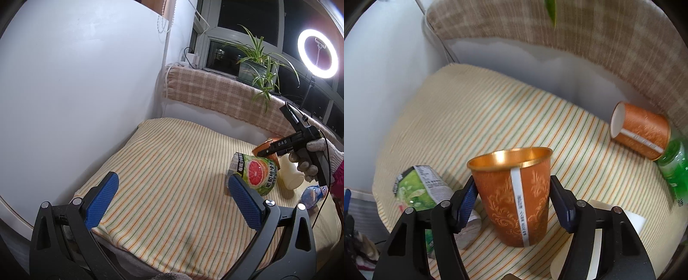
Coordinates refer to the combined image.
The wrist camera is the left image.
depth from camera for the striped cloth at (172, 172)
Round it.
Answer:
Looks like 27 centimeters.
camera to pixel (190, 62) distance pls
Round it.
Answer:
57 centimeters from the camera.
What depth does the camera see the green grapefruit can at (253, 174) at? Round it.
Answer:
20 centimeters or so.
Does pixel (163, 193) lie beyond 10 centimeters of the camera?
Answer:
yep
